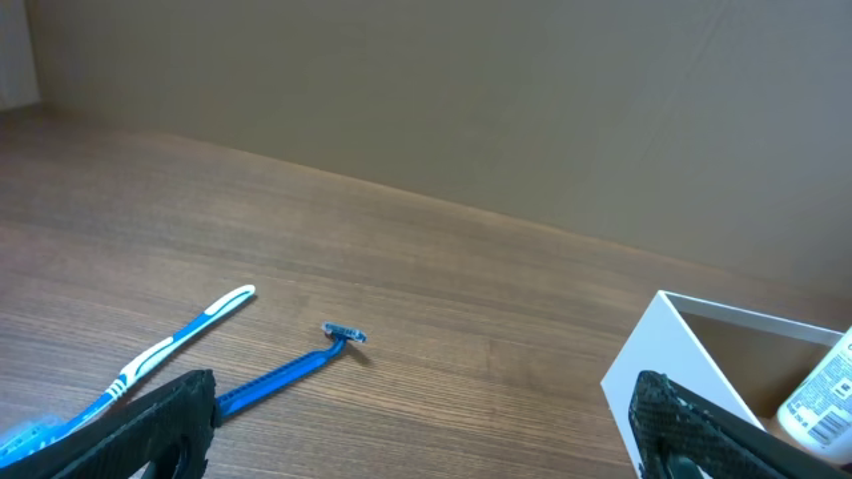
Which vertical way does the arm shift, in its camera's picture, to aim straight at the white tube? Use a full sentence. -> Pointing the TCP at the white tube means moving it in the image down.
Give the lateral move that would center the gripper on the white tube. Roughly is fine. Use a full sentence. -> The sideways correction needed to align the end effector with the white tube is 29 centimetres right.
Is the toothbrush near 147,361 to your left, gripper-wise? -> Yes
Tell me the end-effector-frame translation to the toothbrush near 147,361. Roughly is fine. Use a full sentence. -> In the gripper's frame, the offset from the fingertips to the toothbrush near 147,361 is 18 centimetres left, 12 centimetres down and 14 centimetres forward.
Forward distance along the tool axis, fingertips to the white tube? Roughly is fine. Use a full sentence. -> The gripper's remaining advance to be level with the white tube is 16 centimetres.
